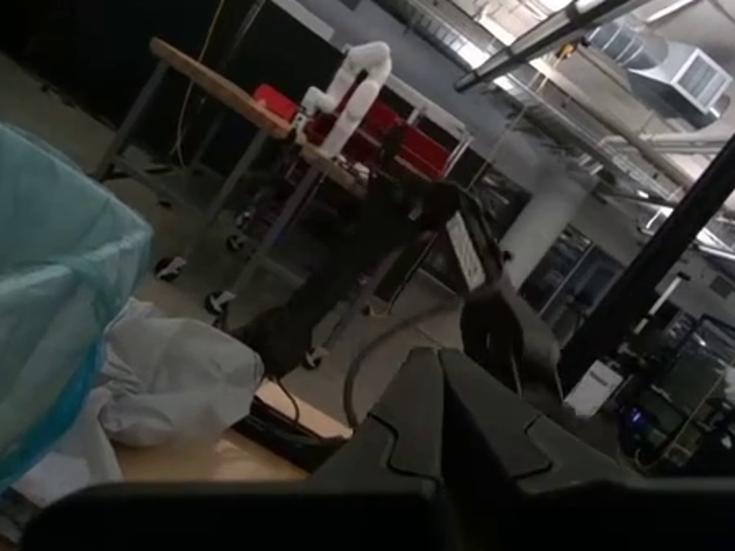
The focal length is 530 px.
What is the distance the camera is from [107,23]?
4.378 metres

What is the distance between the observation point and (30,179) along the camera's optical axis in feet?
1.131

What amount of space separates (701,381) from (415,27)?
4184mm

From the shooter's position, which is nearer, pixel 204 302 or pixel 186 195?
pixel 204 302

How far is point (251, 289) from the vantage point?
3260 millimetres

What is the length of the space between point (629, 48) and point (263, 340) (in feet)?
13.172

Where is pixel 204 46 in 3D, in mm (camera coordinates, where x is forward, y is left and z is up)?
(4536, 1366, 1922)

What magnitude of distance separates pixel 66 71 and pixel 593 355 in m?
4.931

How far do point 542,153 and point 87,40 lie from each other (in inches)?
157.51

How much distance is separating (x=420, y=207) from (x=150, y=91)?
101.26 inches

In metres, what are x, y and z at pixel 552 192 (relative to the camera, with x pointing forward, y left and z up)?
(4.929, -1.744, 0.781)

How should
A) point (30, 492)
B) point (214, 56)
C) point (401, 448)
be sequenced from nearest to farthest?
1. point (401, 448)
2. point (30, 492)
3. point (214, 56)

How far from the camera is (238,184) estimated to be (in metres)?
2.811

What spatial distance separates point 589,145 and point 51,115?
4.443 meters

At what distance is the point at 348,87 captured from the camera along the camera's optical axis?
264.1cm

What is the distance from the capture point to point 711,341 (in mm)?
4678

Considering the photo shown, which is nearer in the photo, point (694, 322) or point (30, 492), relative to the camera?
point (30, 492)

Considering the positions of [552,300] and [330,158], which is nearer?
[330,158]

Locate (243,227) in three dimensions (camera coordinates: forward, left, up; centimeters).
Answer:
(365.3, 83.5, 32.7)

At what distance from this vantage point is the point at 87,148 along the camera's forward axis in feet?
12.521

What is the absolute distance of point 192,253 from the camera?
3.220 meters

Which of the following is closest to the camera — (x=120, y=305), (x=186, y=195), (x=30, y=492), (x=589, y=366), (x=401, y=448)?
(x=401, y=448)

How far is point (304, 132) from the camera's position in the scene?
9.070 feet
